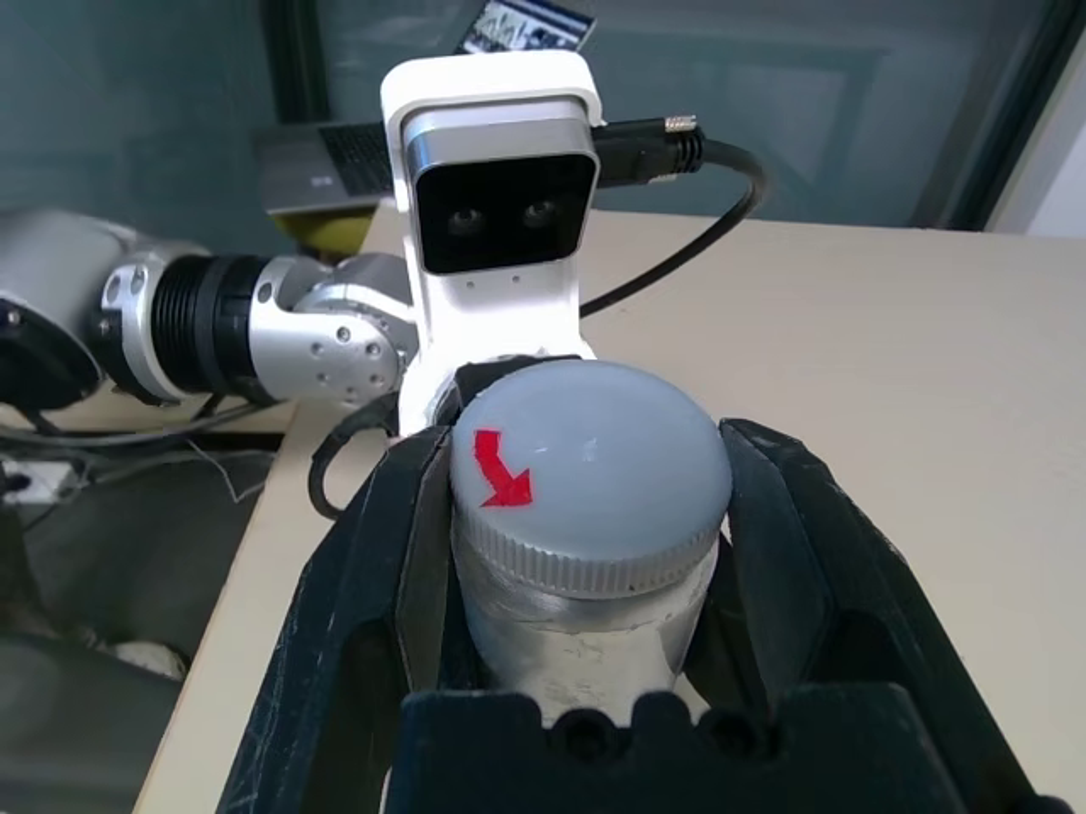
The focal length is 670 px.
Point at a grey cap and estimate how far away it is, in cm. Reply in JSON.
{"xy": [594, 473], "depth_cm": 11.6}
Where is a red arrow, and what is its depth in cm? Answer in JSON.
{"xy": [511, 490], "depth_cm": 11.2}
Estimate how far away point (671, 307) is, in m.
0.576
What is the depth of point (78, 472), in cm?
140.6
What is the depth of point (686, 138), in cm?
19.6
